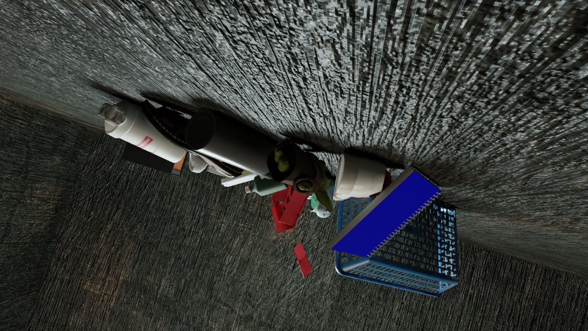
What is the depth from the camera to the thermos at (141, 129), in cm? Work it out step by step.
Opposite edges: (98, 113), (186, 151)
True size parallel to the image plane: about 24.2 cm
Apparent size = sqrt((186 - 98)^2 + (151 - 113)^2) = 96 px
Focal length: about 420 px
Depth = focal length * true size / apparent size = 420 * 24.2 / 96 = 105.9 cm
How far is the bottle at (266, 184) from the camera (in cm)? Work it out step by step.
Opposite edges: (250, 182), (285, 189)
True size parallel to the image plane: about 11.5 cm
Apparent size = sqrt((285 - 250)^2 + (189 - 182)^2) = 36 px
Depth = focal length * true size / apparent size = 420 * 11.5 / 36 = 134.2 cm
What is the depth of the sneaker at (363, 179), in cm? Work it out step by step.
Opposite edges: (335, 185), (387, 185)
True size parallel to the image plane: about 10.5 cm
Apparent size = 387 - 335 = 52 px
Depth = focal length * true size / apparent size = 420 * 10.5 / 52 = 84.8 cm
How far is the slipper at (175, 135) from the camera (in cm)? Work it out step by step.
Opposite edges: (143, 101), (235, 176)
True size parallel to the image plane: about 26.5 cm
Apparent size = sqrt((235 - 143)^2 + (176 - 101)^2) = 119 px
Depth = focal length * true size / apparent size = 420 * 26.5 / 119 = 93.5 cm
